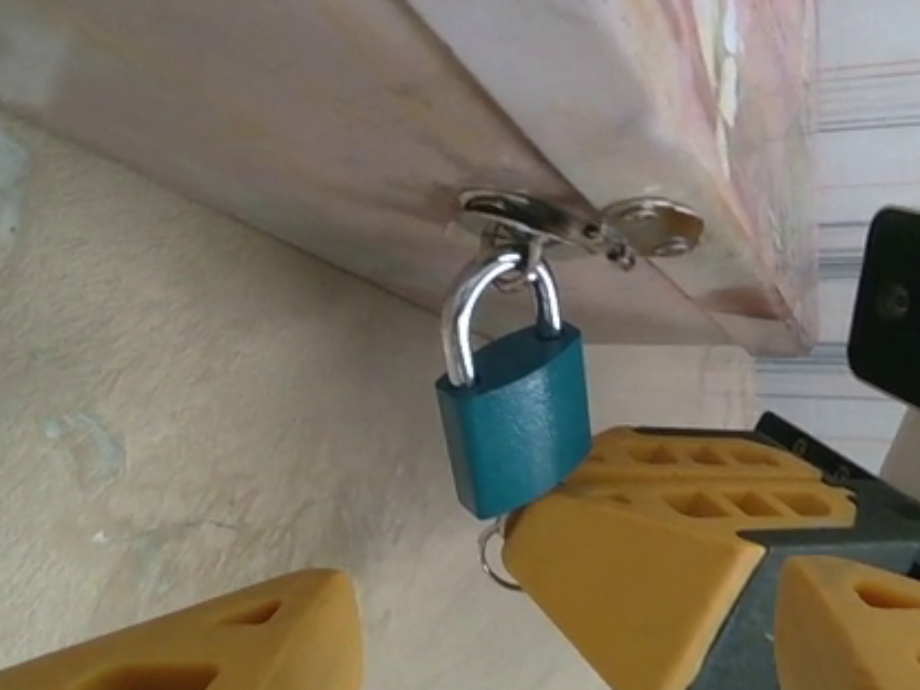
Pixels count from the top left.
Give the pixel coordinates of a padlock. (514, 419)
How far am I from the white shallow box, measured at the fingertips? This photo doesn't show any white shallow box.
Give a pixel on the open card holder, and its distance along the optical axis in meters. I'd need a view that shows the open card holder, and this one doesn't.
